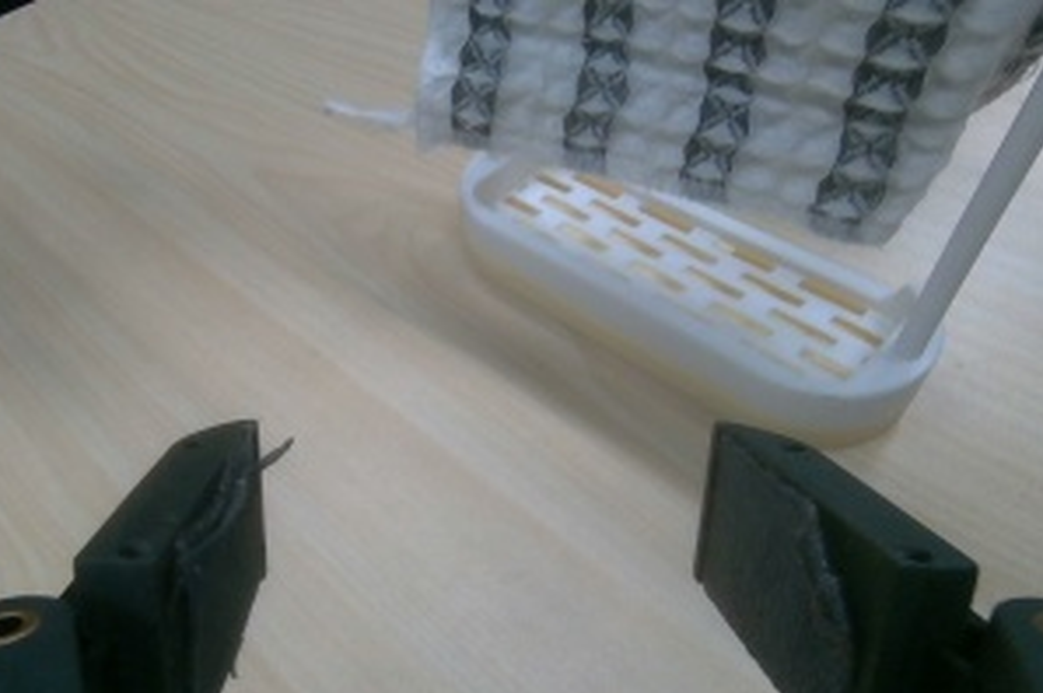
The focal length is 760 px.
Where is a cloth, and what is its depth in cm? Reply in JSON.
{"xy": [782, 106], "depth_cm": 18.2}
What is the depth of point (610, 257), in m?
0.268
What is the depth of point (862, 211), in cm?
18.7
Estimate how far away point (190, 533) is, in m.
0.074
